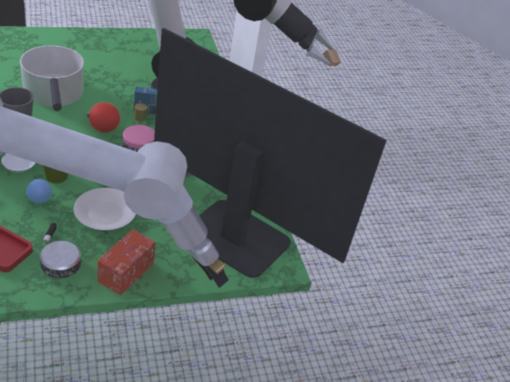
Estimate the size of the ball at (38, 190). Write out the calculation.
Real size ≈ 5.4 cm
Endpoints: (30, 182), (47, 199)
Size in the image = √((47 - 30)² + (199 - 182)²) = 24 px
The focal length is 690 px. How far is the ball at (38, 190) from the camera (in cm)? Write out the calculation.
Depth = focal length · real size / size in the image = 690 · 5.4 / 24 = 155.3 cm
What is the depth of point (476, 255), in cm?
301.6
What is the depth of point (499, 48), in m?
4.491
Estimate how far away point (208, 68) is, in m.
1.418
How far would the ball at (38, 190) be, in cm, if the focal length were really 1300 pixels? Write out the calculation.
Depth = focal length · real size / size in the image = 1300 · 5.4 / 24 = 292.5 cm
